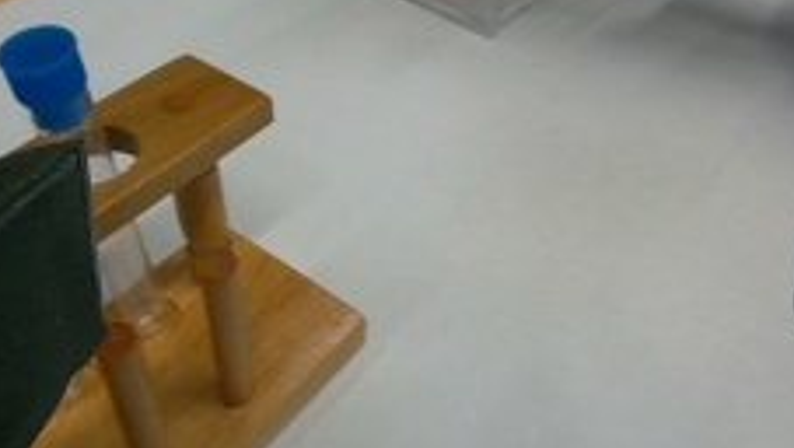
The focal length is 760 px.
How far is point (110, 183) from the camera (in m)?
0.180
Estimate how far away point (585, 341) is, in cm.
25.1
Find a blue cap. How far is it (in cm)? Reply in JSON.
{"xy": [40, 61], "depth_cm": 15.6}
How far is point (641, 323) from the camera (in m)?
0.257
